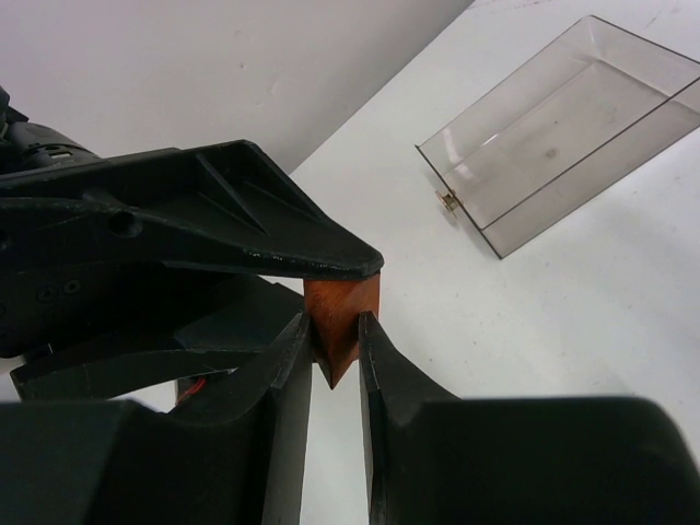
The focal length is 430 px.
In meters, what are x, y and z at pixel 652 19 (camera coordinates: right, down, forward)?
(0.331, -0.272, 0.472)

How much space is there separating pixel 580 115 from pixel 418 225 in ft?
0.701

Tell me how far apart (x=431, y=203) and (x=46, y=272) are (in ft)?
1.469

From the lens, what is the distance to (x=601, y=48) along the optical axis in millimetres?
491

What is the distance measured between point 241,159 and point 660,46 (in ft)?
1.609

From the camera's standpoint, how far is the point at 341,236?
15.3 cm

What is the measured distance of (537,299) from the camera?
40.3 centimetres

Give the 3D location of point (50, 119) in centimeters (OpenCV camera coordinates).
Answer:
(-45.3, -21.9, 64.2)

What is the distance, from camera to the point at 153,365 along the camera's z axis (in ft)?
0.529

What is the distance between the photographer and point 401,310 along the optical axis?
48.9 cm

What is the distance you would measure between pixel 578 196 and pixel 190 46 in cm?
58.3

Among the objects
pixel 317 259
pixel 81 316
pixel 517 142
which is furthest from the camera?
pixel 517 142

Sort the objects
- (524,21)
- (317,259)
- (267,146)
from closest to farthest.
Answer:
1. (317,259)
2. (524,21)
3. (267,146)

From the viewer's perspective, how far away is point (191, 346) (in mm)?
160

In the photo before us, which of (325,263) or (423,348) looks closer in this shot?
(325,263)

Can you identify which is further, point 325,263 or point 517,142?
point 517,142

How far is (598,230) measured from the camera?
0.399 meters

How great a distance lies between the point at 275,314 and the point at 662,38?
52.3cm

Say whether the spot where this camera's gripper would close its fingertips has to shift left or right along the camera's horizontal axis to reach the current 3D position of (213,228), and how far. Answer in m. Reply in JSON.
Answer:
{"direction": "left", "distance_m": 0.041}

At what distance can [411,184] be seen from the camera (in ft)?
1.886

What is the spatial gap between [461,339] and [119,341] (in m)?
0.336

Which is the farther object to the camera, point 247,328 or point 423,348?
point 423,348

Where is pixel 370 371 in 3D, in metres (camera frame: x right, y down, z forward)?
(0.004, 0.023, 0.093)

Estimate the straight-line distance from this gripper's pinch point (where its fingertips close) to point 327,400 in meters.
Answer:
0.060

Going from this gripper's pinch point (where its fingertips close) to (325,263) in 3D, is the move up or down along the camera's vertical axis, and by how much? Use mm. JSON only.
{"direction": "up", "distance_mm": 20}

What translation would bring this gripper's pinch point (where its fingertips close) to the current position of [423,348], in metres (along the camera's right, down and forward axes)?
(0.080, 0.067, 0.301)

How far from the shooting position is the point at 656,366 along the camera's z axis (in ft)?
1.063
